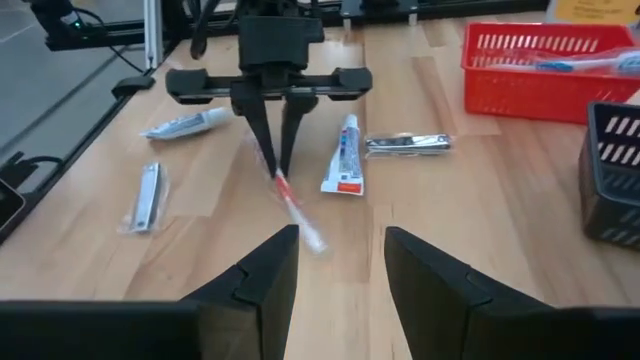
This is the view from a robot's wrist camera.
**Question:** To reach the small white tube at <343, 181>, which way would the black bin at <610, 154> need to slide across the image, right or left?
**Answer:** left

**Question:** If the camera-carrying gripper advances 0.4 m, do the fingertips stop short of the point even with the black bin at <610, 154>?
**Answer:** Nope

